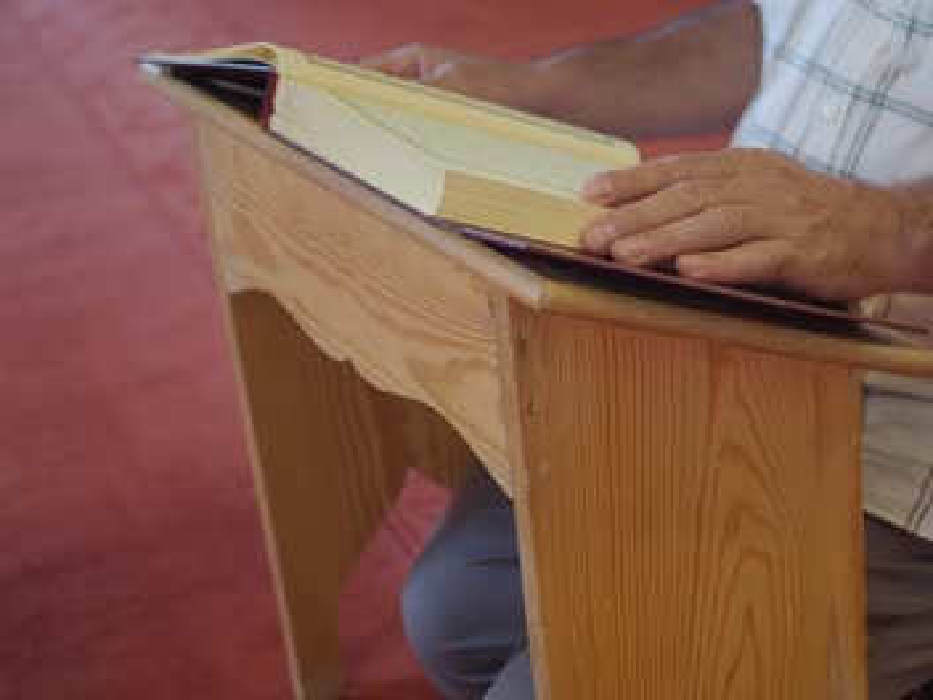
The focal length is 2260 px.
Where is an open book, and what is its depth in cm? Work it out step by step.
Location: (446, 155)
Edges: (149, 54), (886, 324)
Size in the image = √((886 - 149)² + (324 - 54)²) = 785 px
True size ≈ 42.0 cm
Distance from the camera = focal length · true size / size in the image = 2260 · 42.0 / 785 = 120.9 cm
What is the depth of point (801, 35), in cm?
155.5
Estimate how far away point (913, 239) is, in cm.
124.5
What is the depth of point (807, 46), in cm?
153.8
